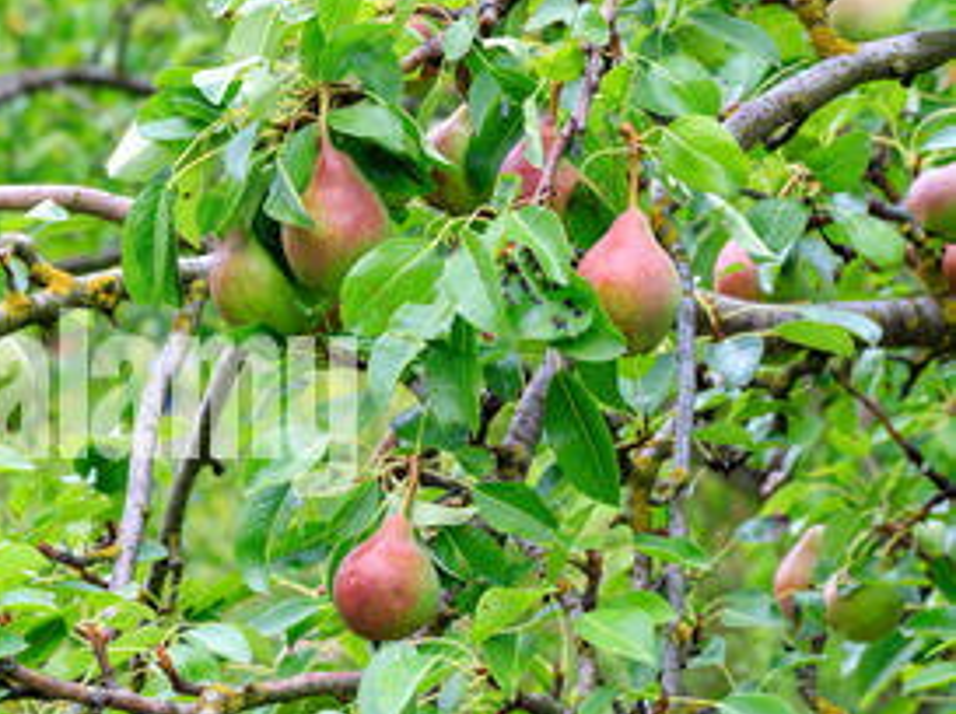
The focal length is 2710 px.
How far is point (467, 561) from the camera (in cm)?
143.7
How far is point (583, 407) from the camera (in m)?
1.39
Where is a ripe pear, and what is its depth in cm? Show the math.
Location: (334, 222)
Opposite edges: (320, 288), (348, 155)
Span in the image = sqrt((348 - 320)^2 + (288 - 155)^2) = 136 px
Real span ≈ 6.9 cm
Distance from the camera = focal length * real span / span in the image = 2710 * 6.9 / 136 = 137.5 cm
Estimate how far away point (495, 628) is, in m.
1.37
